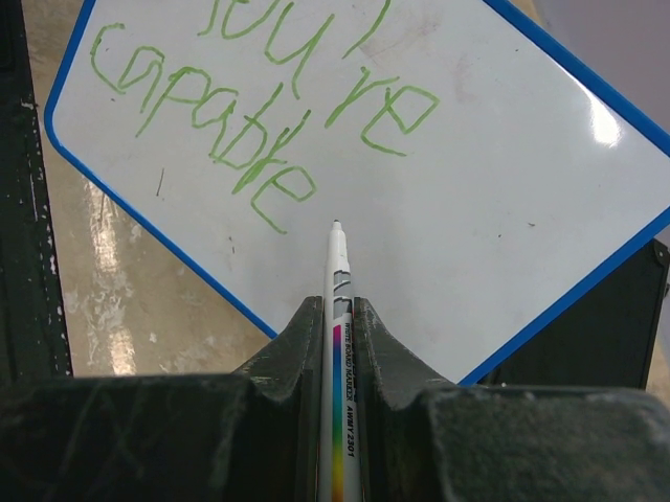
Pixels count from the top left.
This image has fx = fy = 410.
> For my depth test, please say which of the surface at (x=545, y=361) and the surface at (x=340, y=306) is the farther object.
the surface at (x=545, y=361)
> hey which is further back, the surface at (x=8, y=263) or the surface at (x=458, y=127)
the surface at (x=8, y=263)
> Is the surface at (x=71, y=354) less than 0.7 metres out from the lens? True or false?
true
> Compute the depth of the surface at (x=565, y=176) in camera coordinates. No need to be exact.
~0.19 metres
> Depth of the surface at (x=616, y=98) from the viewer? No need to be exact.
~0.18 metres
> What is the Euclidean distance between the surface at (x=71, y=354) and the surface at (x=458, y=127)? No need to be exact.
~0.38 metres
